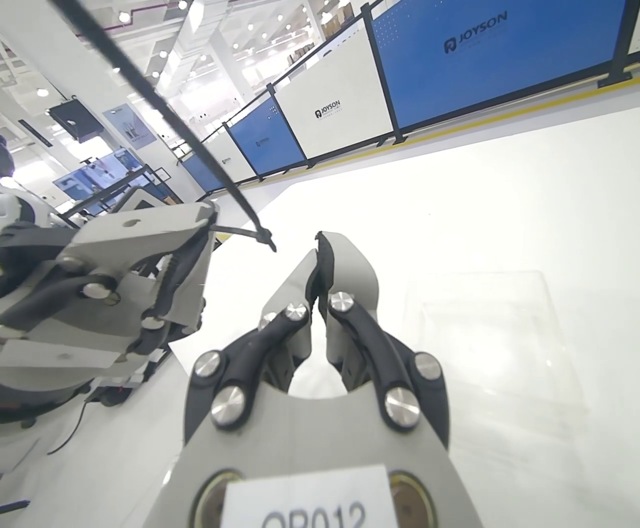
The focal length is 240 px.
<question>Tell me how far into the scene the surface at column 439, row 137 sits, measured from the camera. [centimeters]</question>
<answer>187.4cm</answer>
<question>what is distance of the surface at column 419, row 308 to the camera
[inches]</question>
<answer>9.3in</answer>
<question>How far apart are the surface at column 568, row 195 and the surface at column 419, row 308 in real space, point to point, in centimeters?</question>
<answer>21.2cm</answer>
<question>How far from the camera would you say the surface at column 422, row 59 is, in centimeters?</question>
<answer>178.3cm</answer>
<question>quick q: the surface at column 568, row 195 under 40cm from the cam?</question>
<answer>yes</answer>
